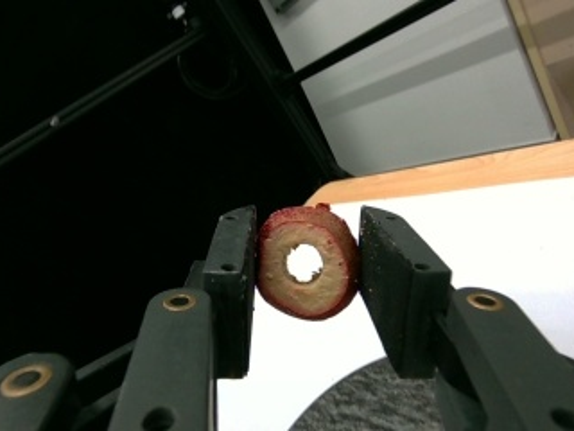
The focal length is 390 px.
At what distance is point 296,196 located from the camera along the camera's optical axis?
173.1cm

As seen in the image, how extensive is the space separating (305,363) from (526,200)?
23.4cm

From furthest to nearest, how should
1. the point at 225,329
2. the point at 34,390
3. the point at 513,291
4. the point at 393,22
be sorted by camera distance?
1. the point at 393,22
2. the point at 513,291
3. the point at 225,329
4. the point at 34,390

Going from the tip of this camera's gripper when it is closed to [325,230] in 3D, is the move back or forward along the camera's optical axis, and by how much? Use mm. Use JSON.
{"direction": "back", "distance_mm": 25}

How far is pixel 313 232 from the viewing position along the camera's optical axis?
8.8cm

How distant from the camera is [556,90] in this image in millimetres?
1296

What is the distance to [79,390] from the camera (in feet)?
0.188

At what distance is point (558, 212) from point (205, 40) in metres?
1.431

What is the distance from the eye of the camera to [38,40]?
1150 millimetres

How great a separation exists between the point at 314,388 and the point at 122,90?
126.1cm

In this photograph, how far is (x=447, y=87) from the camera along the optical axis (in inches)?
57.36

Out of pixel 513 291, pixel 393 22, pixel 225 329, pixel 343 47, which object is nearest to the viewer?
pixel 225 329

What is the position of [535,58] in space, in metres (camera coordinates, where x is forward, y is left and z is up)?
(1.257, -0.790, 0.499)

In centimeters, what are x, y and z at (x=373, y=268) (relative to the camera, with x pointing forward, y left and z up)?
(9.0, -2.0, -1.2)

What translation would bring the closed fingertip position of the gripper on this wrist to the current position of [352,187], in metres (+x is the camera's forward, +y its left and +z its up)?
(0.501, -0.097, 0.050)

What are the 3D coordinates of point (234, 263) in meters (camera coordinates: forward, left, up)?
(0.076, 0.010, -0.009)

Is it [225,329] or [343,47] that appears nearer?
[225,329]

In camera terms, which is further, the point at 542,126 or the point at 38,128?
the point at 542,126

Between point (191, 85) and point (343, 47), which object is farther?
point (191, 85)

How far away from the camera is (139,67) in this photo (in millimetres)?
1313

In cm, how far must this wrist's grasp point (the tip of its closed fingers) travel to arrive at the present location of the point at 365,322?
24.2

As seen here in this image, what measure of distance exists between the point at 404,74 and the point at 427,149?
1.068 ft

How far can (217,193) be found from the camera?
1.507 metres

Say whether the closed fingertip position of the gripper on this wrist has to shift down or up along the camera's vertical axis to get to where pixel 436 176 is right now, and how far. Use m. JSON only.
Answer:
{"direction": "up", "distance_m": 0.055}

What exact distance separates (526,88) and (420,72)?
359 millimetres

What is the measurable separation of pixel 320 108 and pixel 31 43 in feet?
3.825

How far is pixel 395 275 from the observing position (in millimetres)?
78
